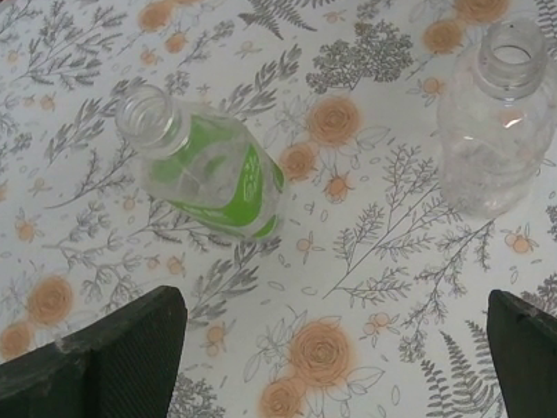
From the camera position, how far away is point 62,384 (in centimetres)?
8.9

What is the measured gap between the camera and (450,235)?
1.191 feet

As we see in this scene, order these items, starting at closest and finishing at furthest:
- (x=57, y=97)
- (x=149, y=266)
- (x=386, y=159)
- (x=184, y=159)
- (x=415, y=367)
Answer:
1. (x=184, y=159)
2. (x=415, y=367)
3. (x=386, y=159)
4. (x=149, y=266)
5. (x=57, y=97)

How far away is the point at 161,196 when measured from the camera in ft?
1.015

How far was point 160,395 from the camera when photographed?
0.133 metres

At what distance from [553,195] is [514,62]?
16.3cm

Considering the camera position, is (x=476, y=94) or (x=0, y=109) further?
(x=0, y=109)

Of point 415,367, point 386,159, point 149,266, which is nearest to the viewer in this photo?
point 415,367

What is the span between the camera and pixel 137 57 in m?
0.486

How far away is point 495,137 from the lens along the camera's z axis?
0.255 metres

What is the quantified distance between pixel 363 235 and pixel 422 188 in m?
0.054

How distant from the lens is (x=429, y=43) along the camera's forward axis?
41.0 centimetres

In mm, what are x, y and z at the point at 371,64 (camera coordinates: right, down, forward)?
(73, -112, 419)

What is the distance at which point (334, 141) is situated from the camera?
40.9 centimetres

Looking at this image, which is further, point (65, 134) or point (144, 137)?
point (65, 134)

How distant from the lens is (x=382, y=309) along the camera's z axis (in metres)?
0.362

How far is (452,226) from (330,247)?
0.087 metres

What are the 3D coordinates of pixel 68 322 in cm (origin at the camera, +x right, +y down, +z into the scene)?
(-16.1, 8.8, 42.9)

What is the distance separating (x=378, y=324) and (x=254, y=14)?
0.912 feet

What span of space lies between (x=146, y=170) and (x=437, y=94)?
22.5 cm

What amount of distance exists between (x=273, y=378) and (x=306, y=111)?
0.662 feet

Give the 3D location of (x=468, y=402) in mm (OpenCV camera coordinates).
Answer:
(121, 123, 329)

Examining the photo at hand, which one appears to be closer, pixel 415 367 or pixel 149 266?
pixel 415 367
